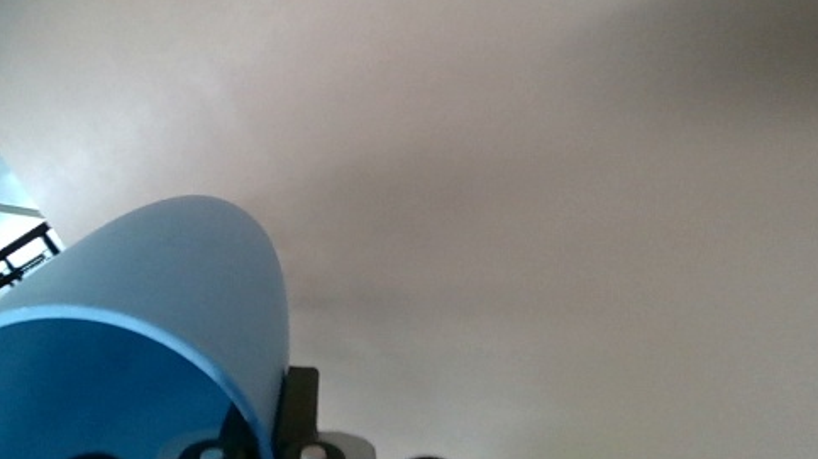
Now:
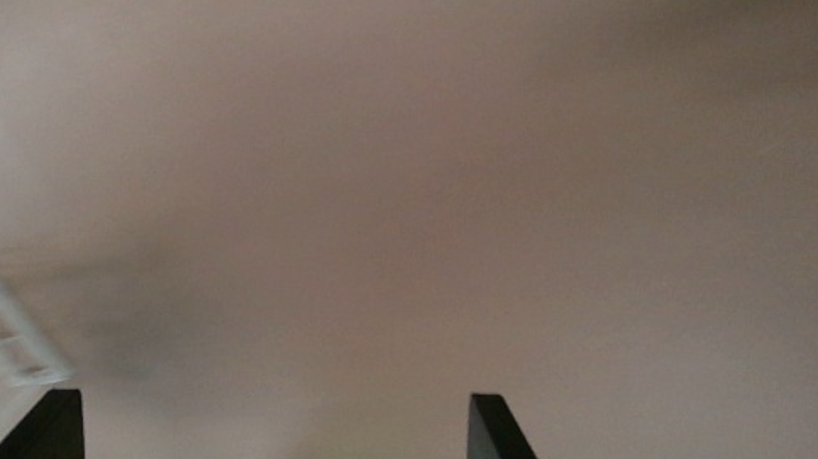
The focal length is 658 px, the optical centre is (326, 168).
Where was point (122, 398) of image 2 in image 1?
[325, 378]
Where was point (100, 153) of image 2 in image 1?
[320, 100]
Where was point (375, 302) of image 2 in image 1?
[658, 292]
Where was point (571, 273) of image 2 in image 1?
out of view
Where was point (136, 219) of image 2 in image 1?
[354, 177]
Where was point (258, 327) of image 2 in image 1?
[490, 312]
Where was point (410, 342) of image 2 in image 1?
[705, 350]
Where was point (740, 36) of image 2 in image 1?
out of view
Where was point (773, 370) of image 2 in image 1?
out of view
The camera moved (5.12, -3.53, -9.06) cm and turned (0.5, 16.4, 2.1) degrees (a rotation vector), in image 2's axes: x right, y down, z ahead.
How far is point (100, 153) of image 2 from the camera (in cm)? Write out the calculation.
Match in image 1: (320, 100)
Lens distortion: small
Without the rotation = (320, 100) rotated by (-0.5, -16.4, -2.1) degrees = (123, 107)
Parallax in y = 107 − 153 = -46 px
Pixels from centre = 107 − 168 = -61 px
Depth = (focal length × move down − pixels from centre × move ahead) ÷ parallax = (658 × (-3.53) − (-61) × (-9.06)) ÷ (-46) = (-2322.74 − 552.66) ÷ (-46) = -2875.4 ÷ (-46) = 62.5 cm
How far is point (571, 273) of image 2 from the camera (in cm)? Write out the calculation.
Match in image 1: out of view, so can't triangulate
Depth by eye ≈ 46.5 cm
